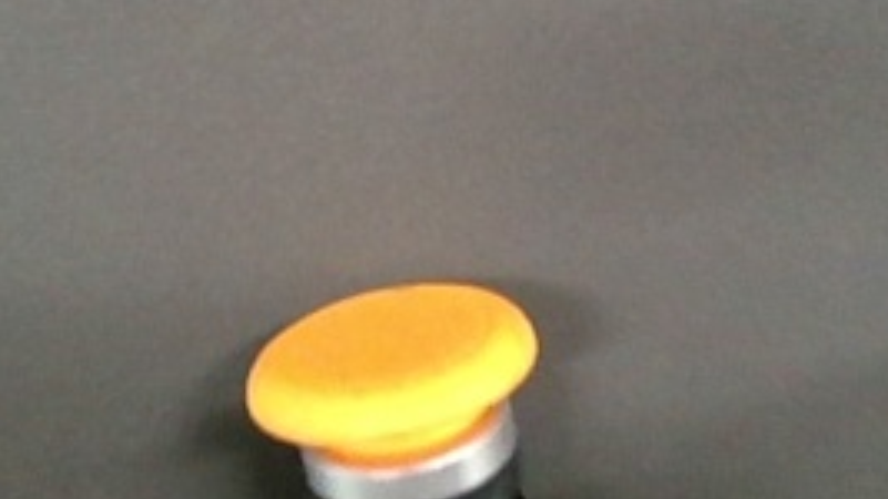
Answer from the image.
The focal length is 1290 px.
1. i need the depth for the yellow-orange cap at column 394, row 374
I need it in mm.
167
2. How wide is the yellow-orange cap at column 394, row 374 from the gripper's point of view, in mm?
39
